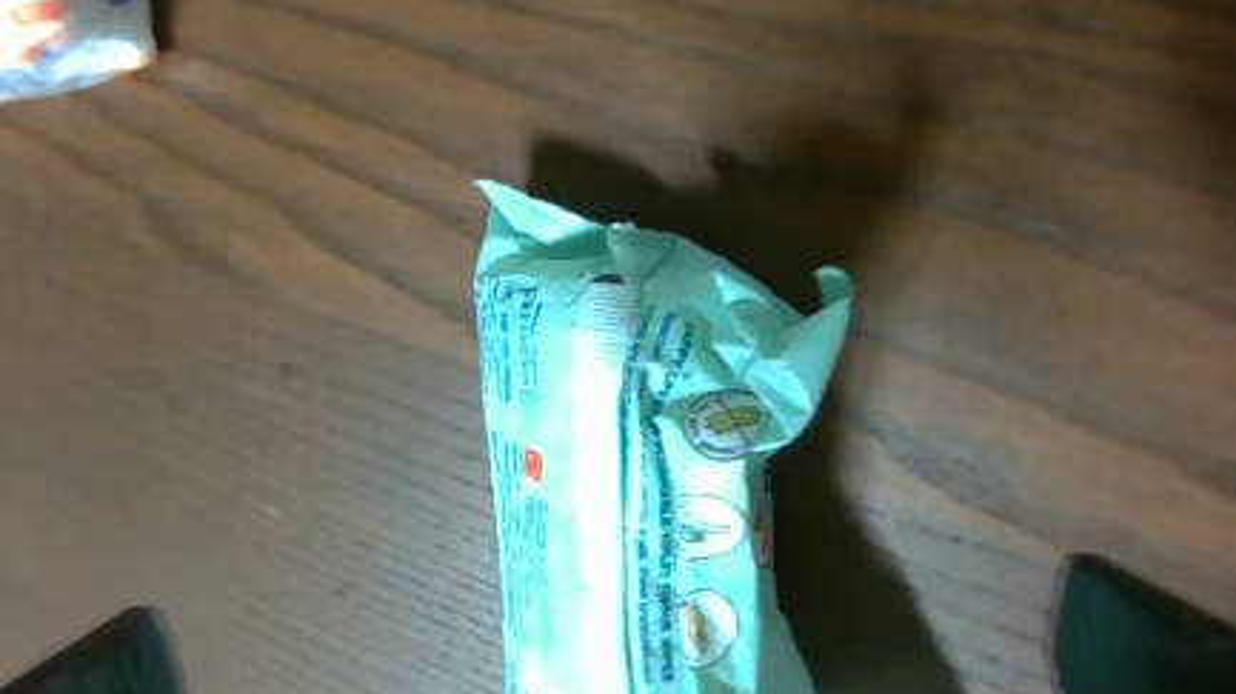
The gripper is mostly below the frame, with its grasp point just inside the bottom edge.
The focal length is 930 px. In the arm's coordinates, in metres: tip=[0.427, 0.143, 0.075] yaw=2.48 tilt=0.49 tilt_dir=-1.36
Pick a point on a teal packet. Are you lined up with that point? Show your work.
Teal packet: pixel (655, 366)
Spot straight below the gripper: (698, 529)
Error right in the image ≈ -0.006 m
Error up in the image ≈ 0.023 m
Image right, in the arm's axes = (cos(yaw), sin(yaw)) = (cos(2.48), sin(2.48)) = (-0.789, 0.614)
Image up, in the arm's axes = (-sin(yaw), cos(yaw)) = (-0.614, -0.789)
Move = error right · image right + error up · image up = -0.006 · (-0.789, 0.614) + 0.023 · (-0.614, -0.789) = (-0.009, -0.022) m
Target = tip + move = (0.427, 0.143) + (-0.009, -0.022) = (0.418, 0.121) m
Distance to move = √((-0.009)² + (-0.022)²) = 0.024 m
Lined up (within 0.02 m)? 0.024 ≥ 0.02, so no
